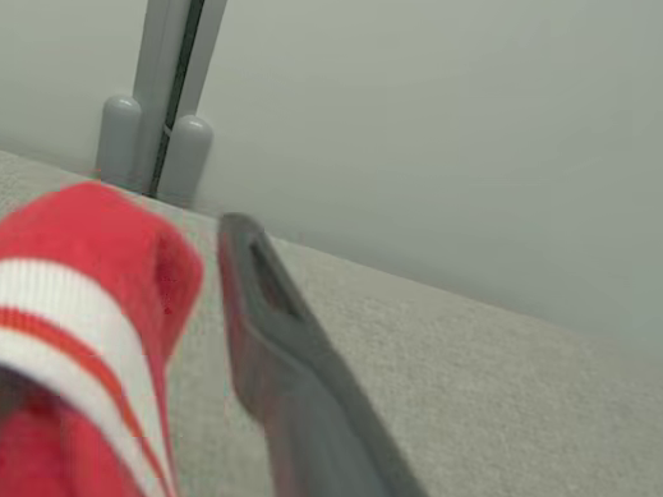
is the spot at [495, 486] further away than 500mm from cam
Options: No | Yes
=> No
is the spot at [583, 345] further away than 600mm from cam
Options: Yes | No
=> No
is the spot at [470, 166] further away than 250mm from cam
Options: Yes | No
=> Yes
